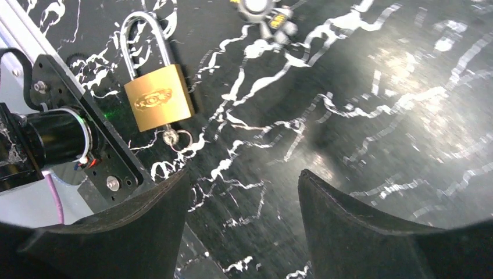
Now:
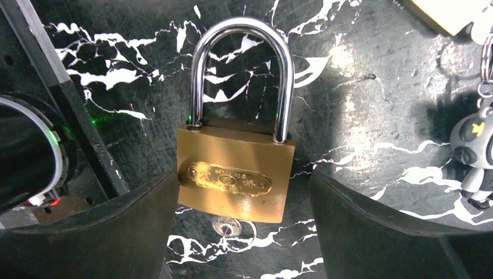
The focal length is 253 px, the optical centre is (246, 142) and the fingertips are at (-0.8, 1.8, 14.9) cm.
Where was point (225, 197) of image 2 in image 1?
[155, 111]
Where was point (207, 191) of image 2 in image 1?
[147, 112]
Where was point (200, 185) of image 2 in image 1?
[142, 109]
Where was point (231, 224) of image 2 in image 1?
[171, 133]
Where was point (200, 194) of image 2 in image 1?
[145, 116]
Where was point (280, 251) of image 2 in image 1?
[212, 147]
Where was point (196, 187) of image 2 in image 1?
[142, 112]
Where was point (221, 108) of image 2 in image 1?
[144, 67]
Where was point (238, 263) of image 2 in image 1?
[194, 169]
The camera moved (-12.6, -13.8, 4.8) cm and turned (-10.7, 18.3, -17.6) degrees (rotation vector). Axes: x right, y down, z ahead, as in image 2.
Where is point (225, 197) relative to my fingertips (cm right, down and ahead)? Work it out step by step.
Match in image 1: (155, 111)
Lens distortion: small
Without the rotation = (155, 111) rotated by (10.7, -18.3, 17.6) degrees = (67, 3)
Parallax in y = 3 - 197 = -194 px
Pixels from centre = 3 - 142 = -139 px
Depth = (focal length × move down - pixels from centre × move ahead) / parallax = (253 × (-13.8) - (-139) × 4.8) / (-194) = (-3491.4 - (-667.2)) / (-194) = -2824.2 / (-194) = 14.6 cm
Right of the camera = (x - centre x) × depth / focal length = (225 - 246) × 14.6 / 253 = -1.2 cm
Down from the camera = (y - centre y) × depth / focal length = (197 - 142) × 14.6 / 253 = 3.2 cm
Offset = (right, down, depth) - fingertips = (-1.2, 3.2, 14.6) - (-0.8, 1.8, 14.9) = (-0.4, 1.4, -0.3) cm
Between the fingers? yes
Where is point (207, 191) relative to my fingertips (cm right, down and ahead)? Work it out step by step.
Match in image 1: (147, 112)
Lens distortion: small
Without the rotation = (147, 112) rotated by (10.7, -18.3, 17.6) degrees = (55, -1)
Parallax in y = -1 - 191 = -192 px
Pixels from centre = -1 - 142 = -143 px
Depth = (focal length × move down - pixels from centre × move ahead) / parallax = (253 × (-13.8) - (-143) × 4.8) / (-192) = (-3491.4 - (-686.4)) / (-192) = -2805 / (-192) = 14.6 cm
Right of the camera = (x - centre x) × depth / focal length = (207 - 246) × 14.6 / 253 = -2.3 cm
Down from the camera = (y - centre y) × depth / focal length = (191 - 142) × 14.6 / 253 = 2.8 cm
Offset = (right, down, depth) - fingertips = (-2.3, 2.8, 14.6) - (-0.8, 1.8, 14.9) = (-1.5, 1.0, -0.3) cm
Between the fingers? yes
